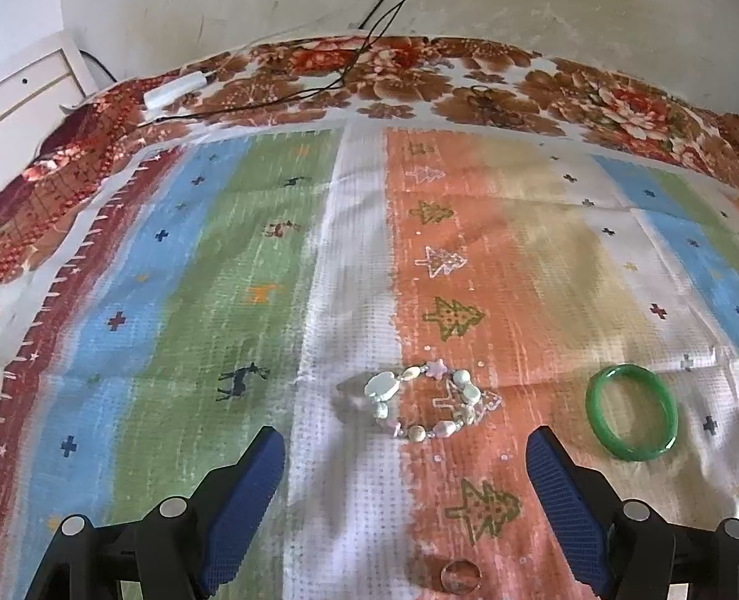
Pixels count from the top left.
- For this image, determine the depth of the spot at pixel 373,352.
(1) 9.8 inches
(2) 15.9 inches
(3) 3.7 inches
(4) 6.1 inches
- 1
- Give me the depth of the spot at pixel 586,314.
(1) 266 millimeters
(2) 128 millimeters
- 1
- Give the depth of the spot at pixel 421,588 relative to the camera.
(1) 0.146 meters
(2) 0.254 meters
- 1
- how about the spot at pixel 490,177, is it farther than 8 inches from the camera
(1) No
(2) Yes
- 2
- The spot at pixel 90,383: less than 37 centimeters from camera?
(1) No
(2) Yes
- 2
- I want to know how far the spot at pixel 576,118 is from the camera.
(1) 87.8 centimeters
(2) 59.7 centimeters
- 2
